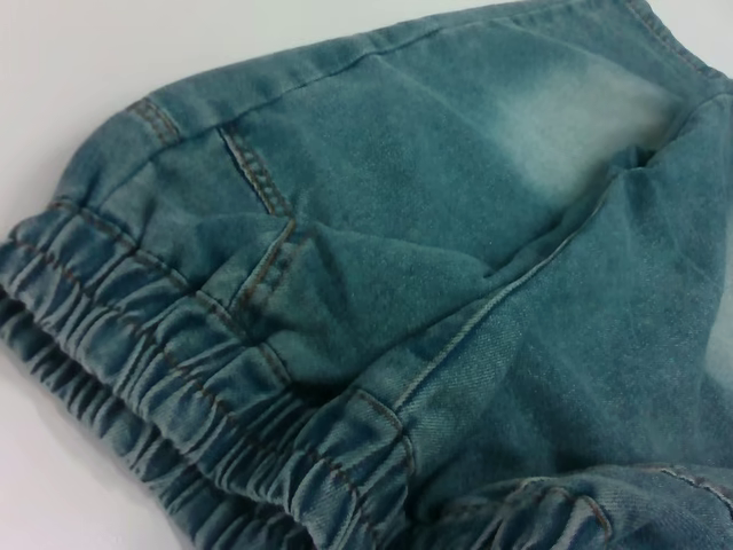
Let me know the depth of the puckered elastic rows at column 172, row 401. Answer in a sentence. The z-distance from the camera to the puckered elastic rows at column 172, row 401 is 0.216 m.
What's farther from the viewpoint: the spot at pixel column 68, row 517 or the spot at pixel column 245, row 131? Answer in a sentence. For the spot at pixel column 68, row 517 versus the spot at pixel column 245, row 131, the deeper object is the spot at pixel column 245, row 131.
Give the 3D distance separating the puckered elastic rows at column 172, row 401 and the spot at pixel column 214, row 198. Answer in a sentence. The segment joining the puckered elastic rows at column 172, row 401 and the spot at pixel column 214, row 198 has a length of 0.096 m.
Is the spot at pixel column 441, row 324 at less than 0.4 m from the camera? Return a boolean. true
I need the actual distance from the spot at pixel column 245, row 131 to the spot at pixel column 577, row 70, not the on-screen one. Answer in a sentence. The estimated distance from the spot at pixel column 577, row 70 to the spot at pixel column 245, row 131 is 0.242 m.
Find the difference in distance from the camera, the spot at pixel column 577, row 70 versus the spot at pixel column 363, row 290. Answer in a sentence. The additional distance from the camera to the spot at pixel column 577, row 70, beyond the spot at pixel column 363, row 290, is 0.193 m.
